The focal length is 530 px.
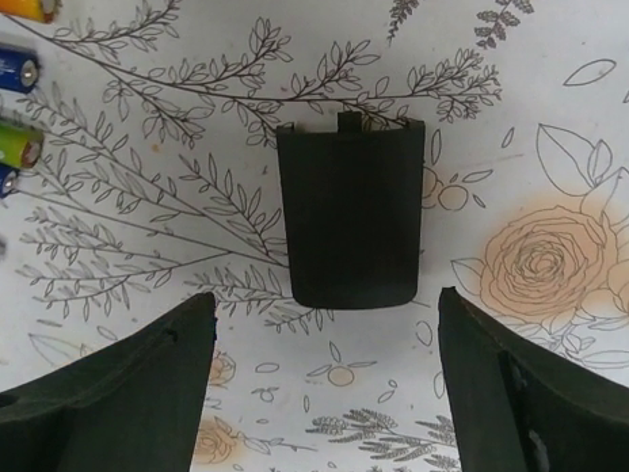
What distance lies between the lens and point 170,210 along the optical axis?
0.154 meters

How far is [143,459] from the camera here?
94 millimetres

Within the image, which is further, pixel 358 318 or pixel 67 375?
pixel 358 318

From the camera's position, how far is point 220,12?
12.6 cm

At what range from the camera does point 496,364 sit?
0.096 meters

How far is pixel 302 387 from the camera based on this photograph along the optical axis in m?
0.188

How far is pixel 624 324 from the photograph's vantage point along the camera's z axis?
0.168 meters

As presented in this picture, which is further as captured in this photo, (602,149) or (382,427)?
(382,427)

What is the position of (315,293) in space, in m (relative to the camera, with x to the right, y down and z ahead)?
(0.000, 0.017, 0.159)

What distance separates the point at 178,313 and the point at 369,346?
0.074m

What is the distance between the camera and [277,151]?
143 millimetres

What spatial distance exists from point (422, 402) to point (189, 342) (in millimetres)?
101

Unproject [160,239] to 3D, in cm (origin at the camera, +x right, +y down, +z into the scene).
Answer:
(-4.5, 0.1, 15.9)

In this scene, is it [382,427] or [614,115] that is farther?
[382,427]

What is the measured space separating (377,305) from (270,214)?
0.042 m

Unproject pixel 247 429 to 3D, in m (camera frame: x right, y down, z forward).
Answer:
(-0.025, 0.073, 0.201)

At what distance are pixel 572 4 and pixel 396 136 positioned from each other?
0.165 feet

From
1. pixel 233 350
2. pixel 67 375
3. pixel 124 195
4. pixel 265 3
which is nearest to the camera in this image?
pixel 67 375

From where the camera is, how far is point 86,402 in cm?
7.6

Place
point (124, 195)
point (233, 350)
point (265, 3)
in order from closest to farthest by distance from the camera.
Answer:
point (265, 3) → point (124, 195) → point (233, 350)

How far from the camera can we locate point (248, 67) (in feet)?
0.434

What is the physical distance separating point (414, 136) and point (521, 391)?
71mm

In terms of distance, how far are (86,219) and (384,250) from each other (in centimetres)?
8.7
